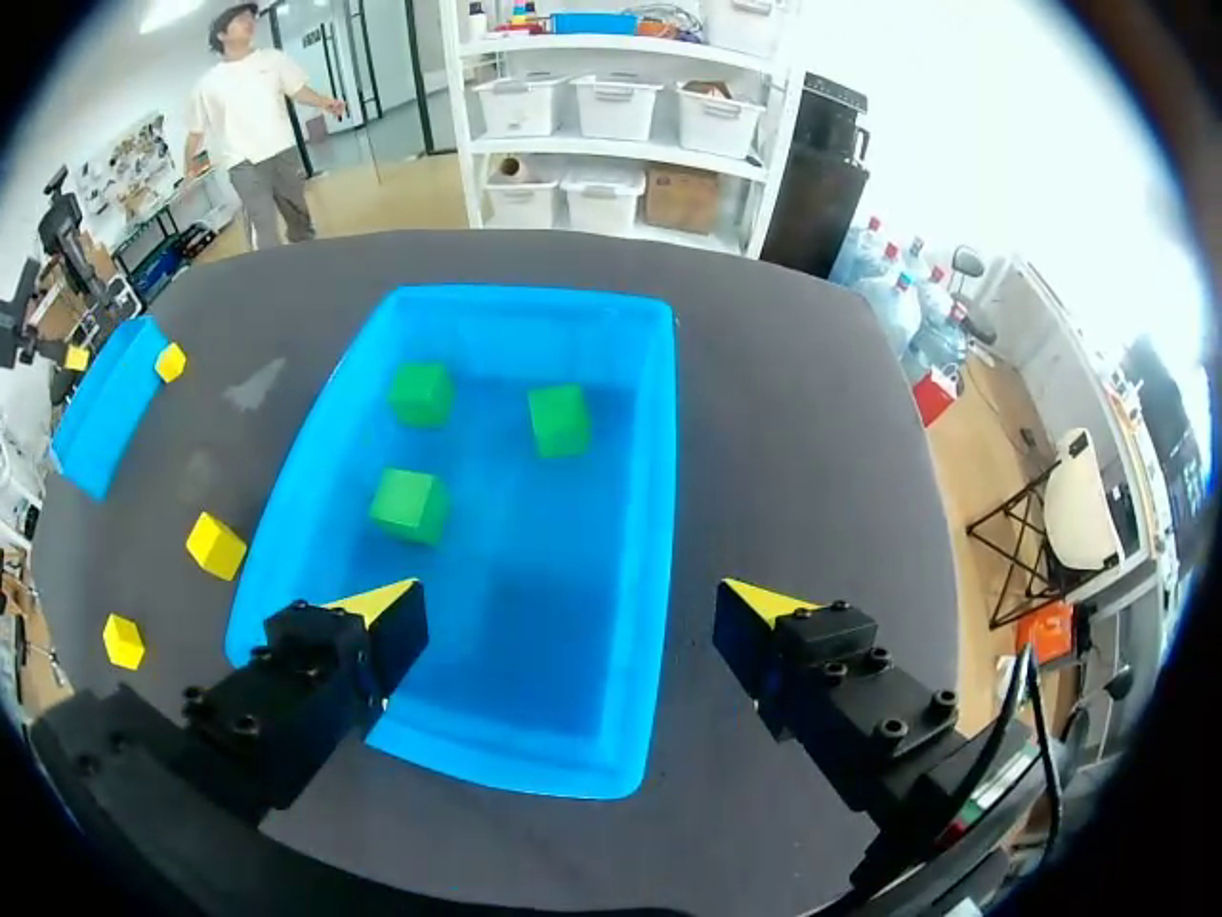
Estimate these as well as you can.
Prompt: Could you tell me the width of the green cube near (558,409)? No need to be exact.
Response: 3 cm.

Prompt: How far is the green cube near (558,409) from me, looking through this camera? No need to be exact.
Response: 21 cm.

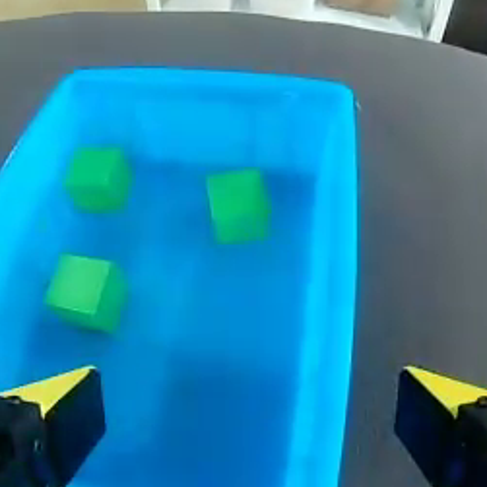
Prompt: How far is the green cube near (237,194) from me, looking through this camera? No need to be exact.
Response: 21 cm.

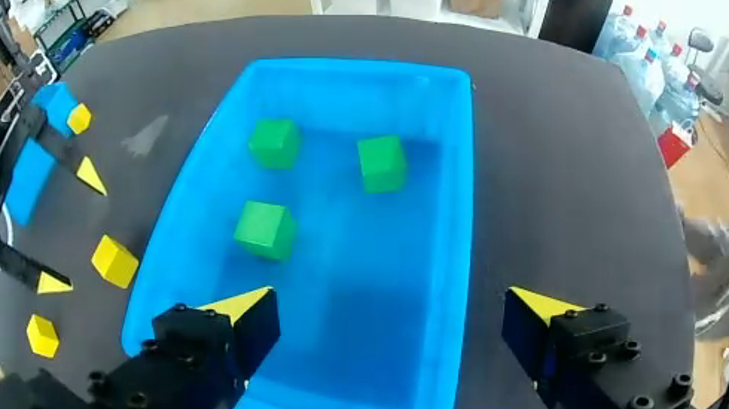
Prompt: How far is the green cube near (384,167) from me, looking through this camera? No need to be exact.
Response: 21 cm.

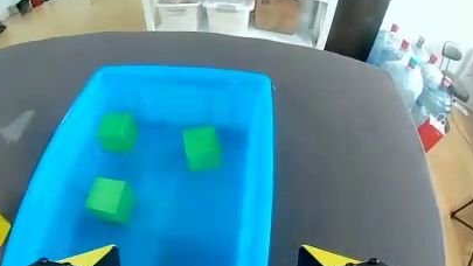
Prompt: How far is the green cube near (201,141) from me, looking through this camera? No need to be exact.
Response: 21 cm.

